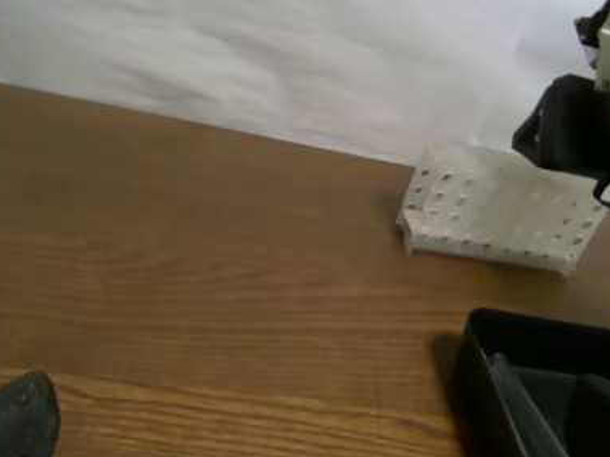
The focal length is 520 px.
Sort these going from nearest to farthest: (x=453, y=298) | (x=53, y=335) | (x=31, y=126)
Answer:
1. (x=53, y=335)
2. (x=453, y=298)
3. (x=31, y=126)

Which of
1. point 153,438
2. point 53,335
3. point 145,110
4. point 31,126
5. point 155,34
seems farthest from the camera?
point 145,110

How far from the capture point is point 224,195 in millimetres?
493

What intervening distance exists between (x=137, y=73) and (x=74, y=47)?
70 mm

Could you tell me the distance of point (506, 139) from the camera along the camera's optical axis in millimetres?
649

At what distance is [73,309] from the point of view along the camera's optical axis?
332mm

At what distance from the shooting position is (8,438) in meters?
0.083

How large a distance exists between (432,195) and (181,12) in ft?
1.079

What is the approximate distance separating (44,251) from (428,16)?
17.69 inches

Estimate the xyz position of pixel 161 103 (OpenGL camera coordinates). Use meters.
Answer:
(-0.167, 0.146, -0.606)

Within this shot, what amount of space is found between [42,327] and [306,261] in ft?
0.666

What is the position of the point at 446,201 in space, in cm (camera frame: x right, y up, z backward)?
(12.9, 2.4, -47.1)

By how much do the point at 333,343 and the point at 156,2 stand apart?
0.405 meters

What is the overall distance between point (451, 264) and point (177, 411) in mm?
294

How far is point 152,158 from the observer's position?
516mm

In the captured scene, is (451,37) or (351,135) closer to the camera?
(451,37)

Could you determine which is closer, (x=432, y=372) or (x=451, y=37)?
(x=432, y=372)

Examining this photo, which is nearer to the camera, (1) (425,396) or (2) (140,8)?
(1) (425,396)

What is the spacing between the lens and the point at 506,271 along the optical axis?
1.642 feet

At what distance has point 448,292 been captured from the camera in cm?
44.8

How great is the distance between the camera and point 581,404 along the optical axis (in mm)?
92

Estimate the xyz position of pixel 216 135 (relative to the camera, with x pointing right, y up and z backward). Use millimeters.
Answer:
(-101, 106, -595)

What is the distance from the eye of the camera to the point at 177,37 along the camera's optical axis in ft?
1.850
